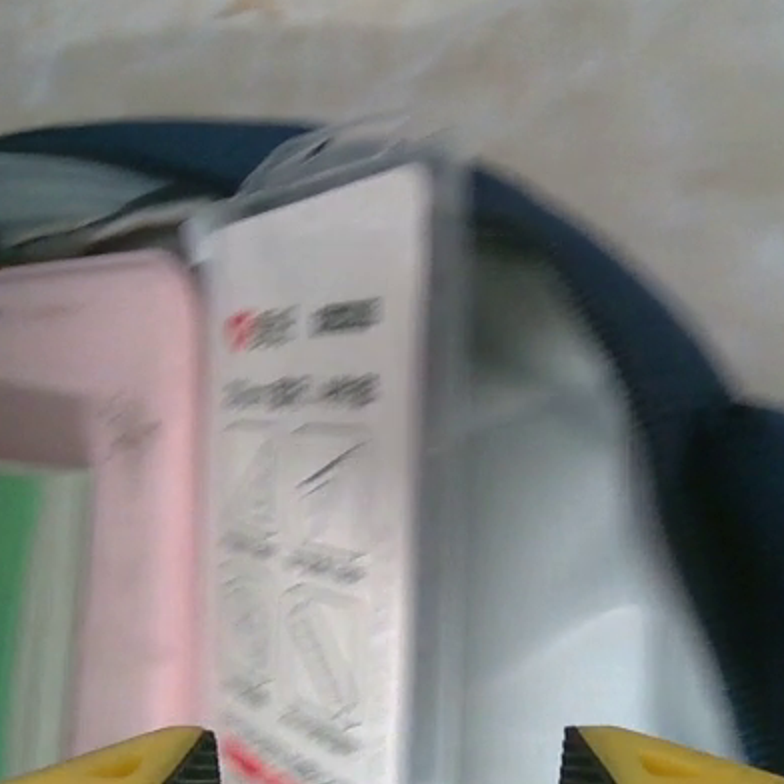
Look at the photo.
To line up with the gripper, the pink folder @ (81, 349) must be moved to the right in this image.
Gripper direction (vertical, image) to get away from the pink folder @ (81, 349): down.
